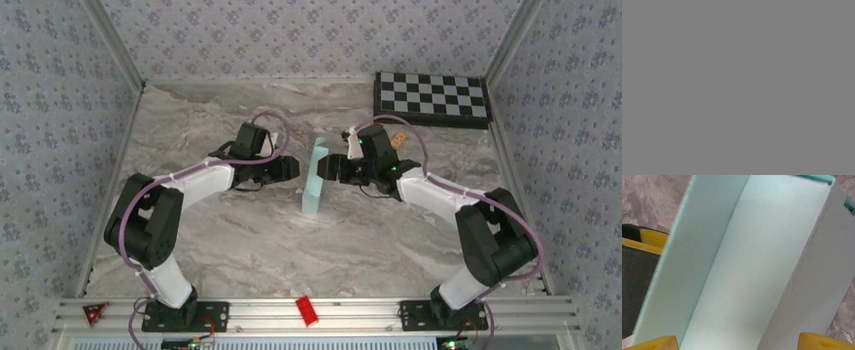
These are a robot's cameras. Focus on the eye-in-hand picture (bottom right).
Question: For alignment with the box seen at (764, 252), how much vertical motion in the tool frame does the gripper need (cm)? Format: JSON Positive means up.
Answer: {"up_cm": 3.0}

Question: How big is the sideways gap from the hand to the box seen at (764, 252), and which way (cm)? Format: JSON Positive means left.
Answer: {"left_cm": -1.2}

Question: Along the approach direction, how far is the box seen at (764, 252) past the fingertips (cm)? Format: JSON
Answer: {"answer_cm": 2.5}

